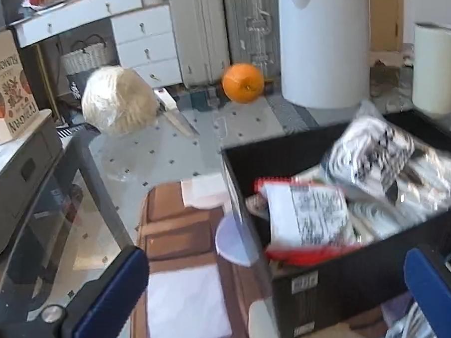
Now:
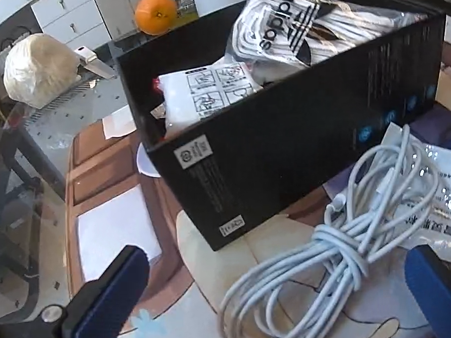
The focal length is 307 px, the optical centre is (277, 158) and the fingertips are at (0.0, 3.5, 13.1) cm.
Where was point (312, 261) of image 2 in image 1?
out of view
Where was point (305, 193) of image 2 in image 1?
[365, 310]
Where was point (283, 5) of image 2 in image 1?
[383, 140]
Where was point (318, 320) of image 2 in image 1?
out of view
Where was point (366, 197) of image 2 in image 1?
[414, 330]
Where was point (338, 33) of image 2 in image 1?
[424, 179]
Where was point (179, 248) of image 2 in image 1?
[249, 333]
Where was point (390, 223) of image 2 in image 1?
out of view
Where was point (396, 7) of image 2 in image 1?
out of view
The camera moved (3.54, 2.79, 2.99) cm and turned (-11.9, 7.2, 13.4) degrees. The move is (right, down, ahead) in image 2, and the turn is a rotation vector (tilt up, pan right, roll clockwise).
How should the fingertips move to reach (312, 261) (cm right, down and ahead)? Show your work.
Same point in image 1: out of view, so can't triangulate
Estimated depth ≈ 11.4 cm
Right of the camera ≈ 1.3 cm
Down from the camera ≈ 4.0 cm
From the fingertips = (right, down, depth) − fingertips = (1.3, 4.0, 11.4) − (0.0, 3.5, 13.1) = (1.3, 0.5, -1.7) cm
If I closed now, would that point be between the fingertips? yes
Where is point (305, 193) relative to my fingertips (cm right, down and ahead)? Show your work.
Same point in image 1: (365, 310)
Lens distortion: too large to triangulate
Estimated depth ≈ 16.7 cm
Right of the camera = (x − centre x) × depth ÷ focal length = (305 − 277) × 16.7 ÷ 307 = 1.5 cm
Down from the camera = (y − centre y) × depth ÷ focal length = (193 − 158) × 16.7 ÷ 307 = 1.9 cm
From the fingertips = (right, down, depth) − fingertips = (1.5, 1.9, 16.7) − (0.0, 3.5, 13.1) = (1.5, -1.6, 3.6) cm
If I closed now, would that point be between the fingertips? no
